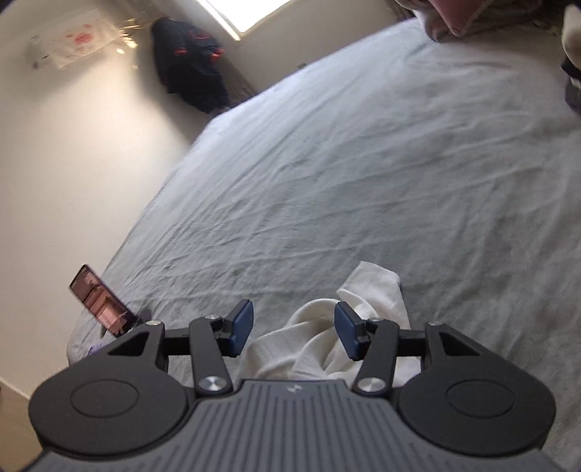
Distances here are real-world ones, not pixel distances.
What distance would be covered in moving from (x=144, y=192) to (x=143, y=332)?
2171 millimetres

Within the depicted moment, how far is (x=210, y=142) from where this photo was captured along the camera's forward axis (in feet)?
4.48

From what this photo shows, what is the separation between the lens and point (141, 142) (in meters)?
1.91

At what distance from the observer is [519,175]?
0.20m

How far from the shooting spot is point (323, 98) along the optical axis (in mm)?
718

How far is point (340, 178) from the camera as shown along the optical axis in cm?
40.0

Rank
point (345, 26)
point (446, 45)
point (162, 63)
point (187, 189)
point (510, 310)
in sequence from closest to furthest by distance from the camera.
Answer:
1. point (510, 310)
2. point (446, 45)
3. point (187, 189)
4. point (345, 26)
5. point (162, 63)

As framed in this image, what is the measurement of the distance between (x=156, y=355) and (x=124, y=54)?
2.92m

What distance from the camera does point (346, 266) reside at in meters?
0.29

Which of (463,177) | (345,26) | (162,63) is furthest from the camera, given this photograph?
(162,63)

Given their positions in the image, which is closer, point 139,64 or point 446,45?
point 446,45

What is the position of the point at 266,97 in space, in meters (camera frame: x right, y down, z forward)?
(-0.137, -0.754, 1.278)

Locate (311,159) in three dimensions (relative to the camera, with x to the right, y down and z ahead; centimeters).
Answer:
(3.5, -15.6, 50.0)

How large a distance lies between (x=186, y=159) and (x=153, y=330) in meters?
1.62

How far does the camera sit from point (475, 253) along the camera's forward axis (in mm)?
199

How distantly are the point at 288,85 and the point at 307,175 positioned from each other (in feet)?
3.15

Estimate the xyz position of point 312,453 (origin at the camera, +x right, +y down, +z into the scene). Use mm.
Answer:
(4, 38, 37)

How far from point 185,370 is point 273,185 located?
36.3 cm

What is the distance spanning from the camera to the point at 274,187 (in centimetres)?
50.9

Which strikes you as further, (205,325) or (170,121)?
(170,121)

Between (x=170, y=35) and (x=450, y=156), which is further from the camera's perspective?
(x=170, y=35)

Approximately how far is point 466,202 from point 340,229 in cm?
15.5

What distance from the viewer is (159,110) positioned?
2060 millimetres
